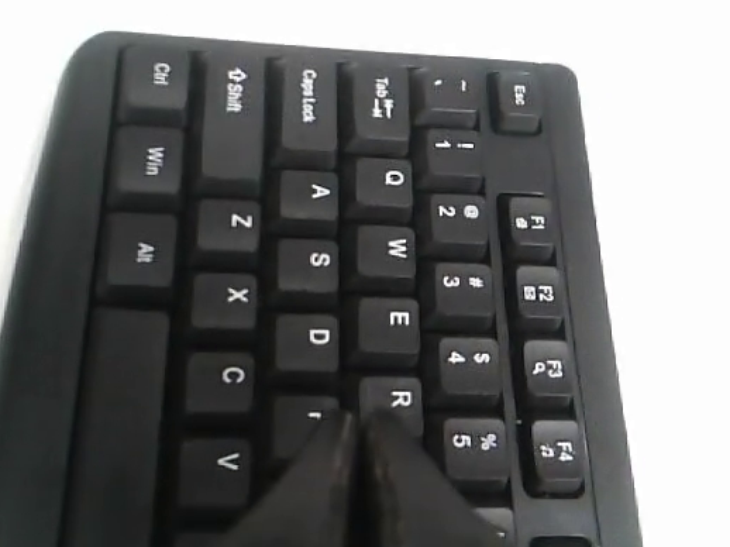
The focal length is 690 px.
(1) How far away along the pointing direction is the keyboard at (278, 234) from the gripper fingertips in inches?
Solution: 2.4 in.
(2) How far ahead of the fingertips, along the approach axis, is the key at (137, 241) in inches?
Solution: 2.2 in.
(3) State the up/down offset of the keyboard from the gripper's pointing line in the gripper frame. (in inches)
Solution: 1.2 in up.
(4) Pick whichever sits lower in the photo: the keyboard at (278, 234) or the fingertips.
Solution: The fingertips.
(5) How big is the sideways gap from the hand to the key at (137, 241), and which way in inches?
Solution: 2.0 in to the left.
